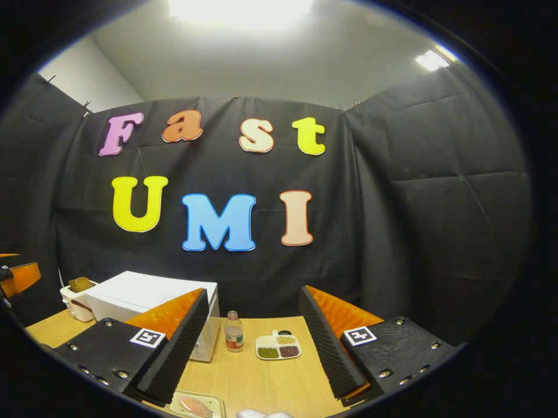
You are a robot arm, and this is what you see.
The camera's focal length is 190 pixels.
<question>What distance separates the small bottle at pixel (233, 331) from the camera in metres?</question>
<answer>0.441</answer>
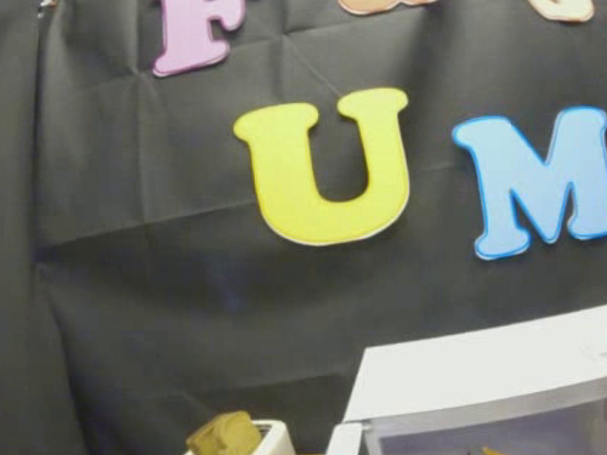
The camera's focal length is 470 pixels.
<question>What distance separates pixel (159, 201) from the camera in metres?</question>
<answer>0.901</answer>
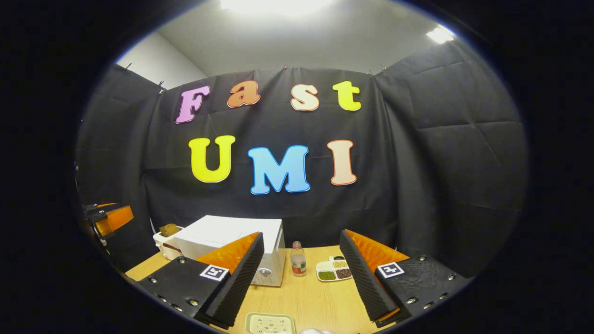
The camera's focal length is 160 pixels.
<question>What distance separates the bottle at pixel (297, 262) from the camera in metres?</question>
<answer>0.475</answer>
